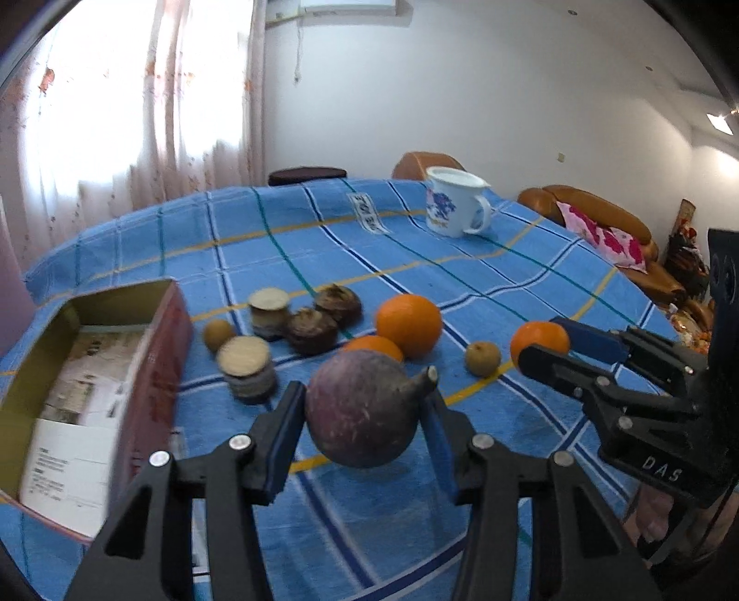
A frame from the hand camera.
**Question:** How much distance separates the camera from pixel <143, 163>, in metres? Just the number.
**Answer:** 0.883

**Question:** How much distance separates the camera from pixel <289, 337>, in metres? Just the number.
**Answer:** 0.195

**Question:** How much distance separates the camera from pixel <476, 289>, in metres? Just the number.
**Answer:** 0.285

